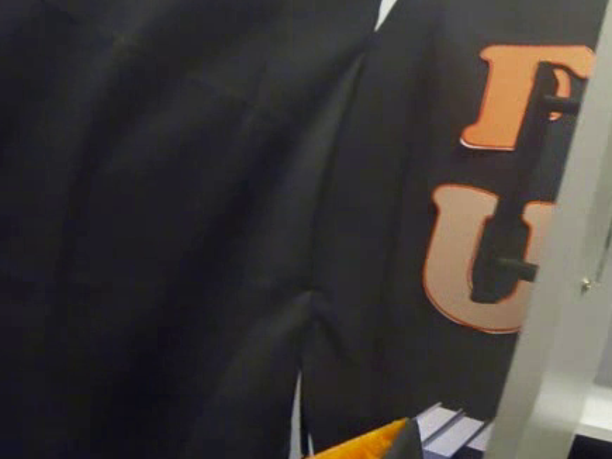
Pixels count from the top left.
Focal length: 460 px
Between the point at <400, 61> and the point at <251, 349>, the one lying at greater depth is the point at <400, 61>.
Between the point at <213, 197> and the point at <477, 269>, the one lying at greater depth is the point at <477, 269>.
The point at <488, 272> sits 83.2 cm from the camera.
The camera is separated from the point at <552, 72> by 81.0 cm.
distance from the point at <477, 269> to the point at <251, 349> is roughly 48.7 cm
The distance from the point at <213, 197> to the point at <552, 72> is 74.7 cm.
The camera depth at the point at <411, 296> is 93.8 cm.
